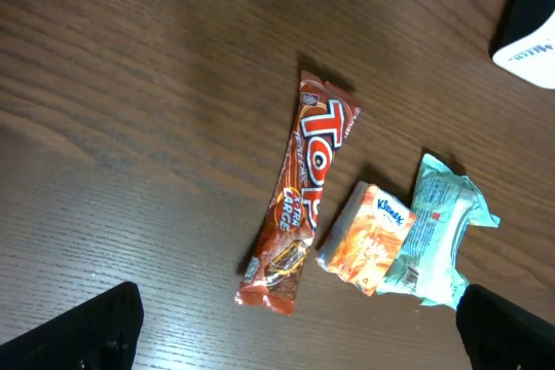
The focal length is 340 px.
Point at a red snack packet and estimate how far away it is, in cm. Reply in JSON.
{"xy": [328, 112], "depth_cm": 22.7}
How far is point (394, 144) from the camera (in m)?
0.280
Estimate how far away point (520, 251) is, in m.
0.340
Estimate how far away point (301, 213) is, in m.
0.238
